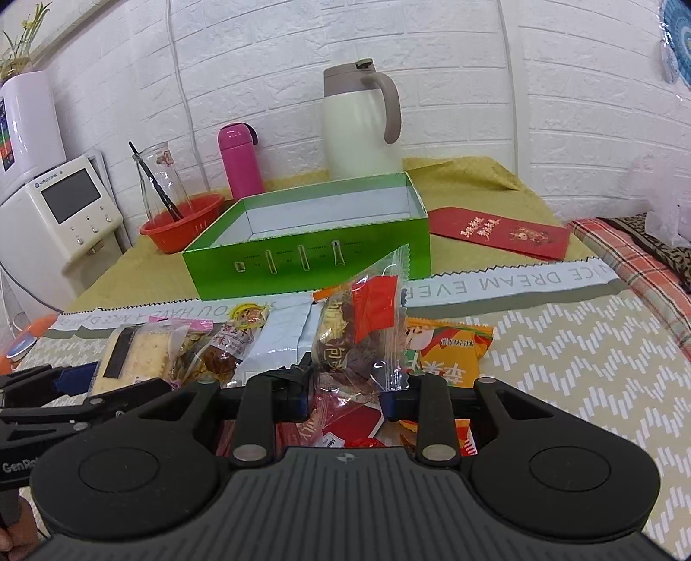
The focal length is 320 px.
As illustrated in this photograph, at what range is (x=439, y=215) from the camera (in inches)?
18.14

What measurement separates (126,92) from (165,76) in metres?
0.120

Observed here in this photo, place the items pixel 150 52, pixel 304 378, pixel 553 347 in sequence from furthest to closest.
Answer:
pixel 150 52
pixel 553 347
pixel 304 378

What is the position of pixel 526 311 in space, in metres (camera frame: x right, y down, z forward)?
(0.160, 0.029, 0.256)

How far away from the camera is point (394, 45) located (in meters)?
0.470

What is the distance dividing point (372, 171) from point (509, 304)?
0.311 m

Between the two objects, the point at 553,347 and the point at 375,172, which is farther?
the point at 375,172

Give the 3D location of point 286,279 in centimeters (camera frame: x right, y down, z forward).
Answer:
(-6.4, 0.0, 34.0)

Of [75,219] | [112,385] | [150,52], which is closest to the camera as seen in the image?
[112,385]

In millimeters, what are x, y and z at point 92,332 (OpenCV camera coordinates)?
(-363, 74, 349)

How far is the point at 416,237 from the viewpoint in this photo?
306 millimetres

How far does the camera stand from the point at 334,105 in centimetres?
45.5

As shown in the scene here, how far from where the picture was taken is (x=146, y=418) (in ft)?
0.214

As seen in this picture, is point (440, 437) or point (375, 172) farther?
point (375, 172)

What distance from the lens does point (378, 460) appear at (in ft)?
0.179

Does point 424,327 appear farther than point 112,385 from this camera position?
Yes

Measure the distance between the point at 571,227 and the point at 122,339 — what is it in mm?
756

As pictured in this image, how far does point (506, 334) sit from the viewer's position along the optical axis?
0.240 meters

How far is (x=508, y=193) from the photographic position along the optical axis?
51.6 cm

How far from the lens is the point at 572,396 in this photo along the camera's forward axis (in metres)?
0.173

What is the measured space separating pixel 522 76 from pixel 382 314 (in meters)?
0.625

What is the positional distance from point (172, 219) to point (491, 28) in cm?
72.7

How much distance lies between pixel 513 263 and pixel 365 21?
0.494m
